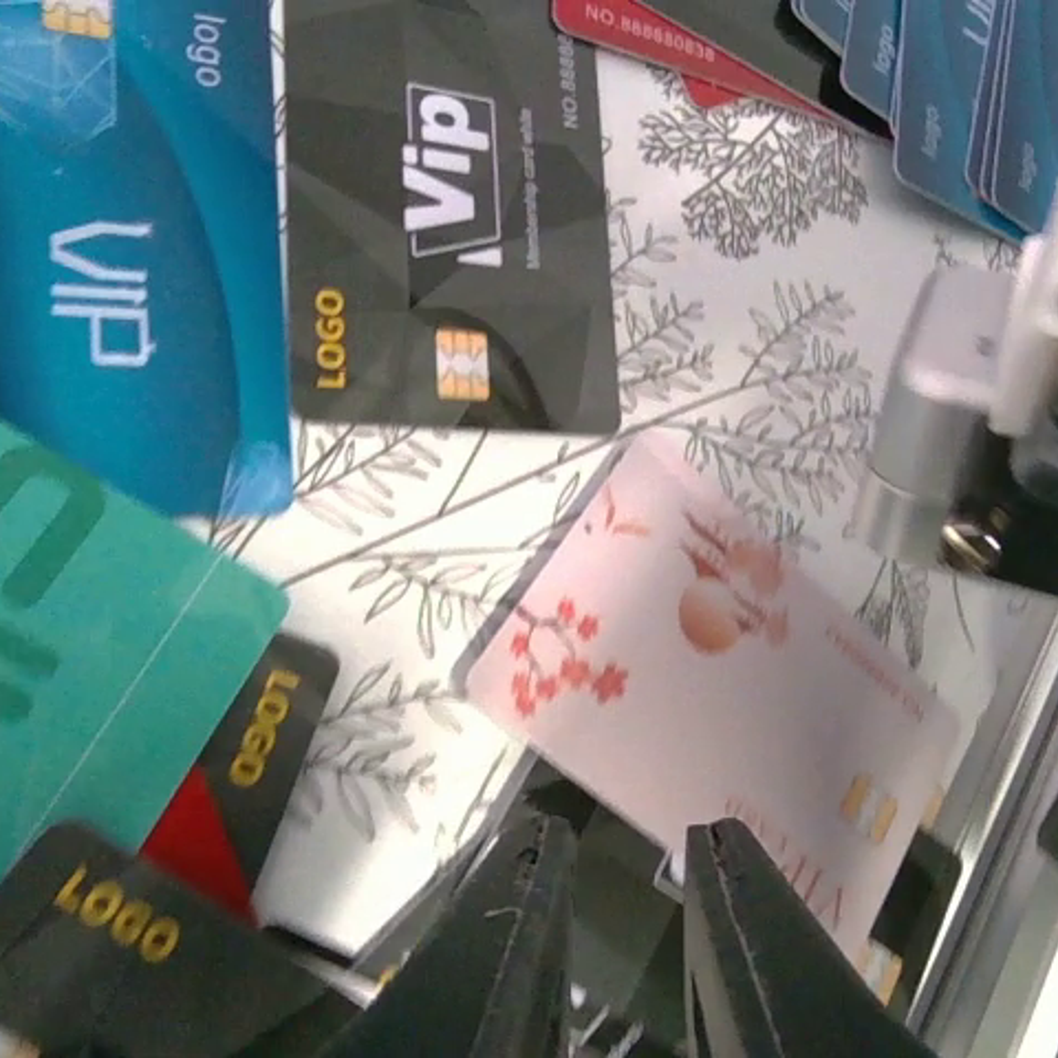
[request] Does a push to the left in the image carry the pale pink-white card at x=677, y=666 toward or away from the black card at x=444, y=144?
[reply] toward
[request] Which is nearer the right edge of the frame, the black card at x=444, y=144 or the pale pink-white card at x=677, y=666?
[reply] the pale pink-white card
